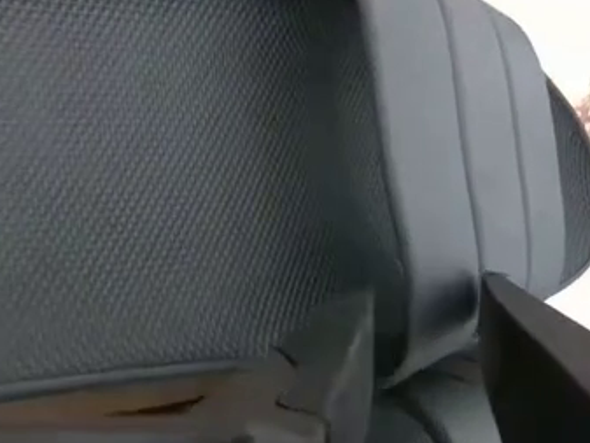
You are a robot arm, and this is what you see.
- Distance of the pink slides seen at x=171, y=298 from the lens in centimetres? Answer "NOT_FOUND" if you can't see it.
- NOT_FOUND
- please estimate depth for the black slide seen at x=121, y=163
In centimetres, please. Answer "NOT_FOUND" if you can't see it.
- It's 10.9 centimetres away.
